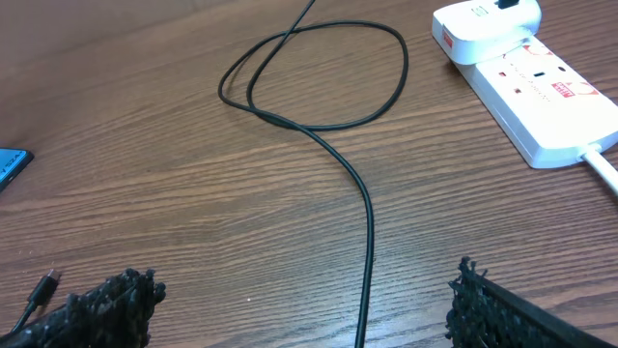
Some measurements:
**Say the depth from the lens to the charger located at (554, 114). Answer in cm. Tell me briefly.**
21.4 cm, roughly.

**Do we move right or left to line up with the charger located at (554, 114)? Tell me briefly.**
From what I can see, right.

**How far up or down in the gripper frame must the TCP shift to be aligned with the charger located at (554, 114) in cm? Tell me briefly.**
1.9 cm up in the tool frame.

